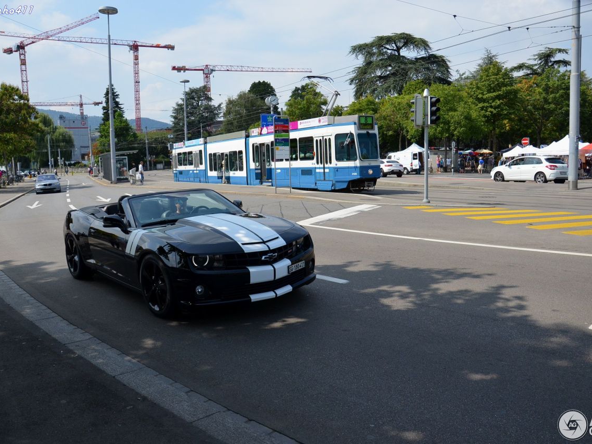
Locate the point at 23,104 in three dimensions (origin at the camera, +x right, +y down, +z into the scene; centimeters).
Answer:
(-2126, -914, 4076)

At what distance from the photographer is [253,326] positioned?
17.4 feet

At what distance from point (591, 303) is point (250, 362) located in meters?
3.69

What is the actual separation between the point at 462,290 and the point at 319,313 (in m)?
1.88

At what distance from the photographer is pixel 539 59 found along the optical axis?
233 feet

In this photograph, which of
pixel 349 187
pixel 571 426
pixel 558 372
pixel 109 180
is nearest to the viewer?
pixel 571 426

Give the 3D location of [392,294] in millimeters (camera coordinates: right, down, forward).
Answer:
(1145, 862, 6171)

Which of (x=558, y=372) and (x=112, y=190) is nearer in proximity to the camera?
(x=558, y=372)

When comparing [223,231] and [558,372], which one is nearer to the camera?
[558,372]

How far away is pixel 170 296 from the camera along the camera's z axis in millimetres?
5314

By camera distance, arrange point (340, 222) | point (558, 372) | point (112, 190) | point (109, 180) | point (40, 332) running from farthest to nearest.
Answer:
point (109, 180), point (112, 190), point (340, 222), point (40, 332), point (558, 372)

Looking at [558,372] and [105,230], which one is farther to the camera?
[105,230]

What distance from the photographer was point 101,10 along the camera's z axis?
3776 centimetres

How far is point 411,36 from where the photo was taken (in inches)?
2325

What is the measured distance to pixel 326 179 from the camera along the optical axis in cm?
2368

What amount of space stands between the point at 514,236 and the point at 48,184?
33.6 meters

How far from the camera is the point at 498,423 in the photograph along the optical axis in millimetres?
3209

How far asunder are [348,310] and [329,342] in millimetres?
974

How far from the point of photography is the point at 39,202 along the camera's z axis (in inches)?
1065

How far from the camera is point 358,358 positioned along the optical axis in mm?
4309

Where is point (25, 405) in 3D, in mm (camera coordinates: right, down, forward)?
(-1968, 1337, 3802)

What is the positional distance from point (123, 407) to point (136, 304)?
2711 millimetres

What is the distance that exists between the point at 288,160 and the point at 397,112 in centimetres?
3060
